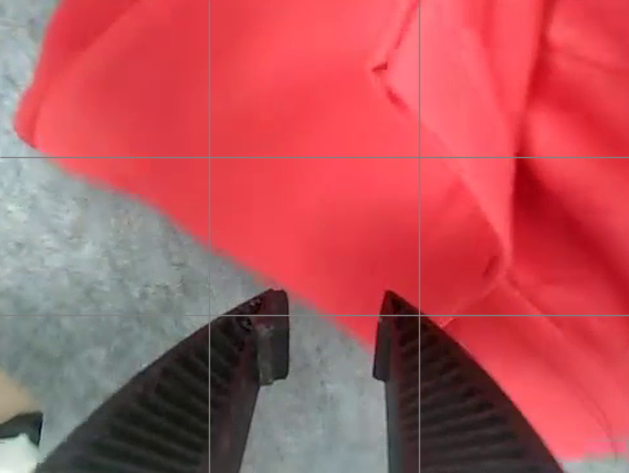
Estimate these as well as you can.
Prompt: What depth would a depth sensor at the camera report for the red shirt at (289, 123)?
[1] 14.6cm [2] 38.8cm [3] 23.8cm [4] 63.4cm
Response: 1

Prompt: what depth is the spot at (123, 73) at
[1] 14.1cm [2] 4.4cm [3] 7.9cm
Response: 1

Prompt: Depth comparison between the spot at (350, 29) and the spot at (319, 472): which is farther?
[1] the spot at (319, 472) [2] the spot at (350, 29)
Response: 1

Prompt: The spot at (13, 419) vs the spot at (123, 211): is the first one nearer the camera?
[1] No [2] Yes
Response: 1

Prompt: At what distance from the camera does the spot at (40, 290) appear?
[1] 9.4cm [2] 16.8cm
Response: 2

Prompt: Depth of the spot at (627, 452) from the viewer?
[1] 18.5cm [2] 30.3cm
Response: 1

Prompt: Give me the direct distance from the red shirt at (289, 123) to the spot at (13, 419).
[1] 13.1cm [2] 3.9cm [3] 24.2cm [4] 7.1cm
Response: 1

